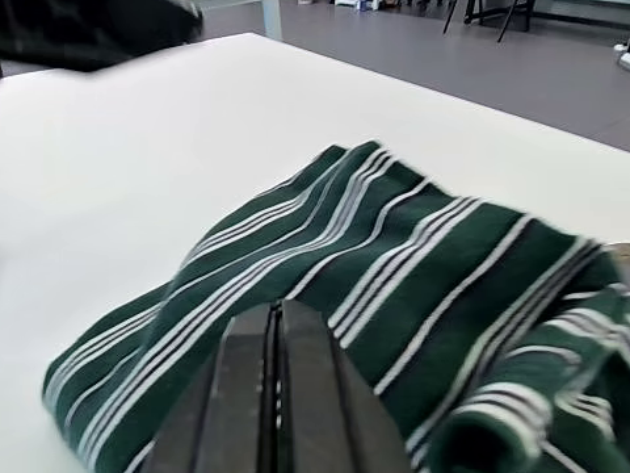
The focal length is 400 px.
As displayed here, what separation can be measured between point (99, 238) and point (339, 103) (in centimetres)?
29.5

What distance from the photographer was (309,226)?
225 millimetres

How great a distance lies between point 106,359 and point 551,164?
1.112 ft

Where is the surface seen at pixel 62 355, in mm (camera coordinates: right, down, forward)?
(-117, 55, 176)

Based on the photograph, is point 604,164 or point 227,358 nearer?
point 227,358

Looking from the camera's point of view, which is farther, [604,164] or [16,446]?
[604,164]

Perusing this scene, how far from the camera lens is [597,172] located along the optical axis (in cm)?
31.9

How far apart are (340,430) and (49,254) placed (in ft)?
0.908

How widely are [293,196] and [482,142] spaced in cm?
20.1

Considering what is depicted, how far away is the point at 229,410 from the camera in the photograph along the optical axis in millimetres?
60

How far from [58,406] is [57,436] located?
0.014 metres

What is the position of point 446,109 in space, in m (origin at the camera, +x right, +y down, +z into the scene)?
(0.133, -0.127, 0.422)

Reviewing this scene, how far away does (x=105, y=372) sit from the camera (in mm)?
162

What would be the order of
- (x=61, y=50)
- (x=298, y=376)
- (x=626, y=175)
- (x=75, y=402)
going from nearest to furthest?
(x=298, y=376) → (x=61, y=50) → (x=75, y=402) → (x=626, y=175)

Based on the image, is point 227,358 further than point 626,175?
No

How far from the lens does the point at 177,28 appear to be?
10.4 centimetres

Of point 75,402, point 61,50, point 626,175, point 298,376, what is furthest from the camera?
point 626,175

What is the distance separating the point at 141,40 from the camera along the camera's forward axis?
0.334ft

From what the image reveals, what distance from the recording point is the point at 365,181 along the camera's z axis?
0.233m

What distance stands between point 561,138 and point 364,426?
15.04 inches

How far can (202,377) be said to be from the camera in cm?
6.7

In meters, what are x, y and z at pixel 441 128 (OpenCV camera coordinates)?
(0.118, -0.101, 0.390)

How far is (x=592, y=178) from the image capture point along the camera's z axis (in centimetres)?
31.5
